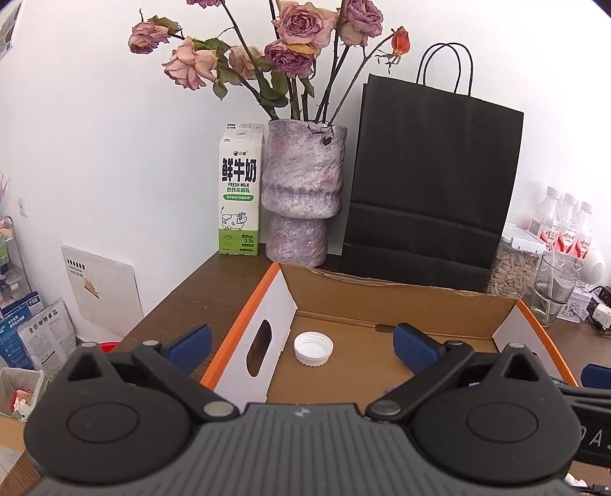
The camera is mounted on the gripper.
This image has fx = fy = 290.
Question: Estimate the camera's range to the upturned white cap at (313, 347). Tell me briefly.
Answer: The range from the camera to the upturned white cap at (313, 347) is 281 mm.

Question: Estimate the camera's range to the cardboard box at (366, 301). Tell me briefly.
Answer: The range from the camera to the cardboard box at (366, 301) is 329 mm.

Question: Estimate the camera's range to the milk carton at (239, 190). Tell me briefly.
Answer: The range from the camera to the milk carton at (239, 190) is 451 mm.

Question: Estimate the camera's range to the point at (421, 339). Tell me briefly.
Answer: The range from the camera to the point at (421, 339) is 109 mm.

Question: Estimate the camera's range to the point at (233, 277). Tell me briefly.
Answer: The range from the camera to the point at (233, 277) is 429 mm.

